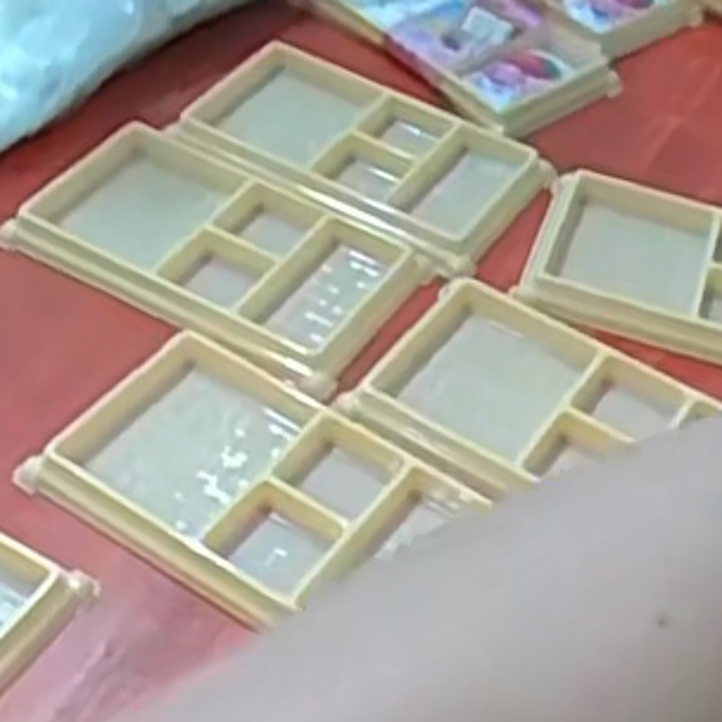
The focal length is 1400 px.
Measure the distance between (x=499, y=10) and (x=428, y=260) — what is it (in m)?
0.16

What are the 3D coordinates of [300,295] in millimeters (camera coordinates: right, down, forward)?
(-21, -23, 501)

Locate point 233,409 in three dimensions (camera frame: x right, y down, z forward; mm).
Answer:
(-41, 16, 459)

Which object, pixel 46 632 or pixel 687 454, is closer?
pixel 687 454

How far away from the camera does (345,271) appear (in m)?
0.51

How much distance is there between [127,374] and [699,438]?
230 millimetres

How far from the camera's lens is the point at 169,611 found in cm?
40.8

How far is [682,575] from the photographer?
287mm

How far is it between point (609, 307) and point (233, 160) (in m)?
0.15

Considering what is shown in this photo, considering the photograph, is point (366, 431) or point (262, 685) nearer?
point (262, 685)

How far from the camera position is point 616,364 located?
0.47m

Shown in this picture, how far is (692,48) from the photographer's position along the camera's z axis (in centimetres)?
65.3

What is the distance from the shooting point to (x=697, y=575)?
28.8 centimetres

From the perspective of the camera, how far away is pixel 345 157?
55.3 centimetres

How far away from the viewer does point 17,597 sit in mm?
408

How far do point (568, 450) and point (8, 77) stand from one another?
0.844 ft

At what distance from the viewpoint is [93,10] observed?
21.72 inches

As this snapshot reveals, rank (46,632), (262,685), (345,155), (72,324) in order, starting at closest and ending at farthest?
(262,685) < (46,632) < (72,324) < (345,155)

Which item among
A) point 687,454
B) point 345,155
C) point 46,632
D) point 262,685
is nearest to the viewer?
point 262,685

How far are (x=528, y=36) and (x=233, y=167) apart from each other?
0.16 metres

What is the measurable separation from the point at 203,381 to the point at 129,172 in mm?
124

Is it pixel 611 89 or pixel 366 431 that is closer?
pixel 366 431

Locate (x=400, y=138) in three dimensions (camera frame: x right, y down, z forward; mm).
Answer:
(16, -92, 578)
